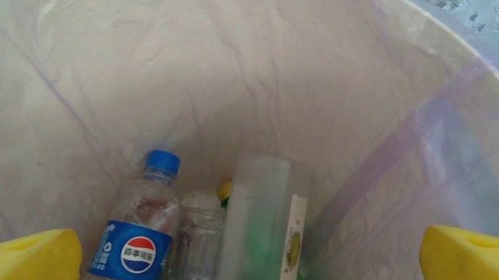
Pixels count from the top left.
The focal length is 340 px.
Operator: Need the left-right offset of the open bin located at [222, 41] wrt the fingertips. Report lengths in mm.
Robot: I'd say 19 millimetres left.
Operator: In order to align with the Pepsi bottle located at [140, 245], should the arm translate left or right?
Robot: Confirmed: left.
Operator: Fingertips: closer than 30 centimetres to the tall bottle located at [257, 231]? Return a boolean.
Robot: true
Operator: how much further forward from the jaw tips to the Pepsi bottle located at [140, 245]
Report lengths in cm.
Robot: Roughly 12.3 centimetres ahead of the tips.
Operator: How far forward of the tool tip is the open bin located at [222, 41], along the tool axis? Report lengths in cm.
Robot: Approx. 17.8 centimetres.
